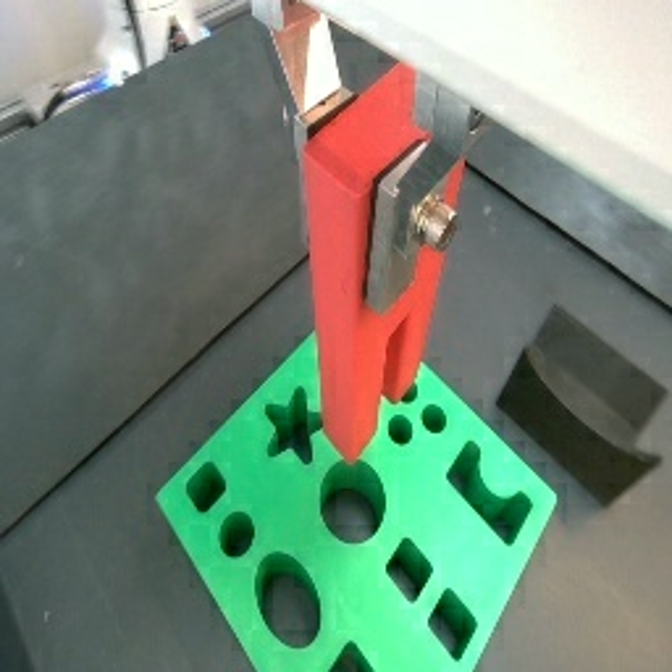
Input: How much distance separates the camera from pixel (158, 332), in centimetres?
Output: Roughly 41.6 centimetres.
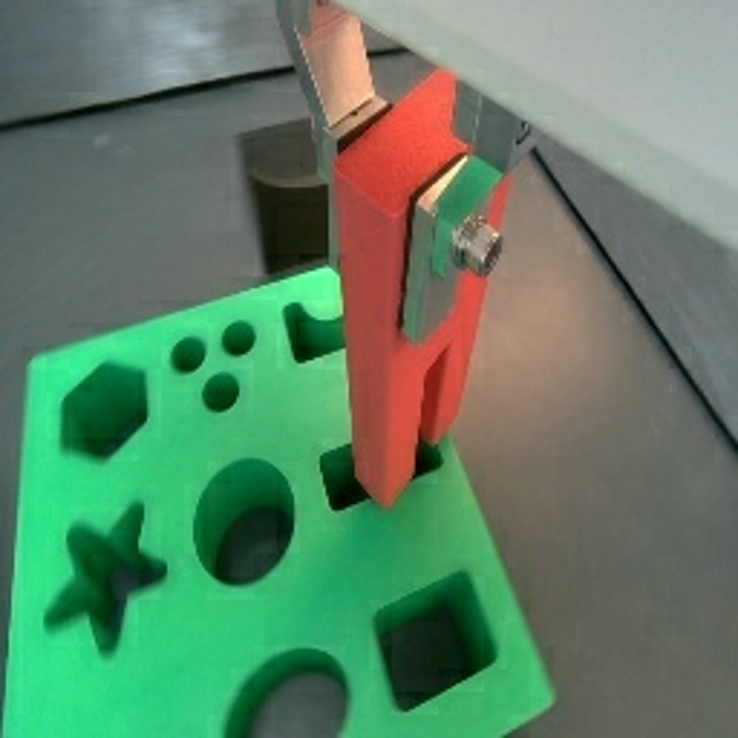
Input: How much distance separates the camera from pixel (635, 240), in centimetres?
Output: Roughly 38.1 centimetres.
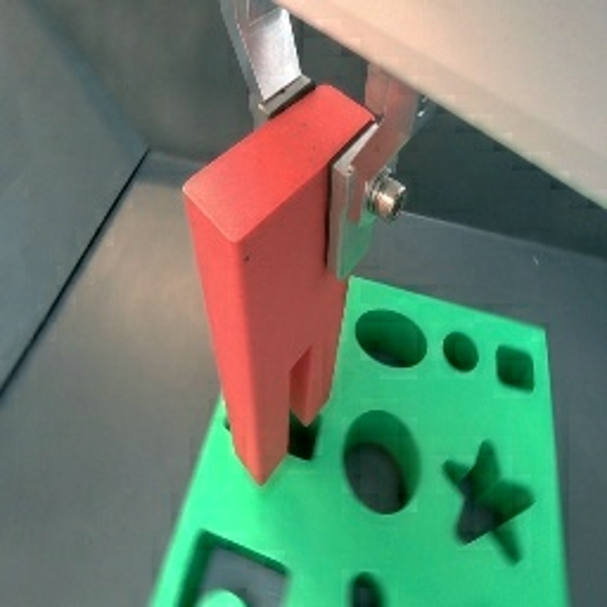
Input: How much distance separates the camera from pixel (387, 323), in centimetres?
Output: Roughly 31.0 centimetres.
